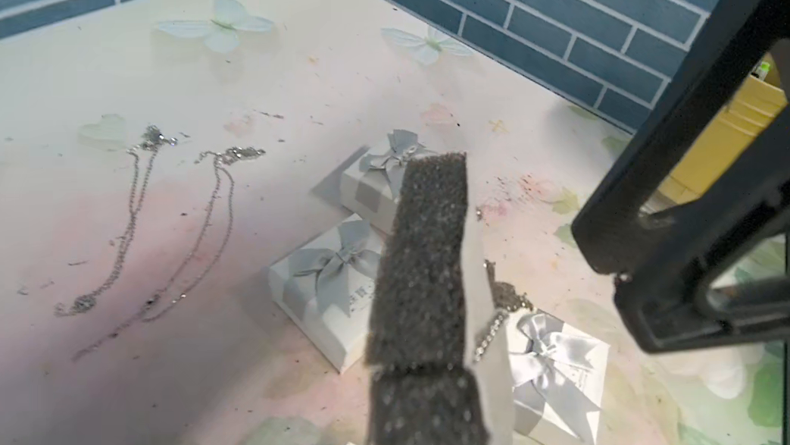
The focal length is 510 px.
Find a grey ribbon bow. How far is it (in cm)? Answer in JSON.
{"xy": [326, 265], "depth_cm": 32.0}
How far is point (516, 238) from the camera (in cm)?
43.3
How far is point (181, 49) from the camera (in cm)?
49.4
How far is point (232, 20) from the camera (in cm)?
54.9
